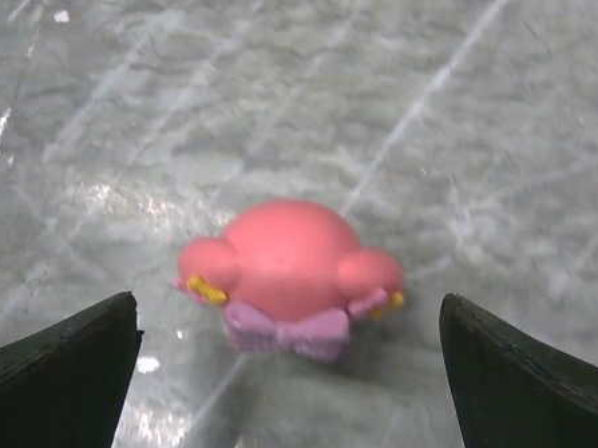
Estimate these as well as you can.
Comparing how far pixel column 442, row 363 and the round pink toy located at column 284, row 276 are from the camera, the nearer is the round pink toy located at column 284, row 276.
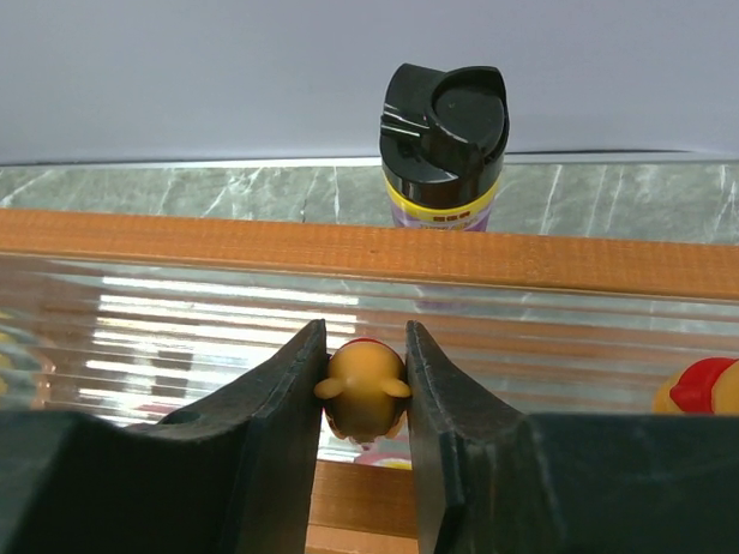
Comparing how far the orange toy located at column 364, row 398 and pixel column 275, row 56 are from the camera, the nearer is the orange toy located at column 364, row 398.
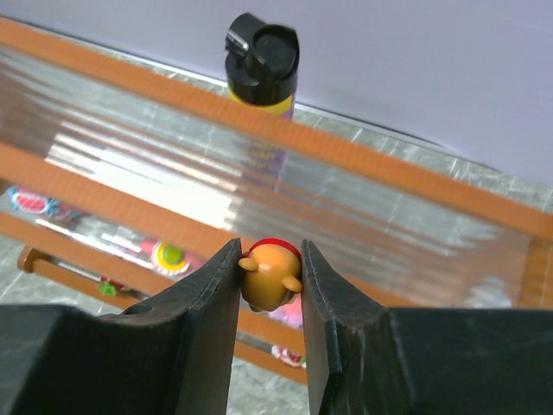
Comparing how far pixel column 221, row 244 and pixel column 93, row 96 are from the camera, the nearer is pixel column 221, row 244.
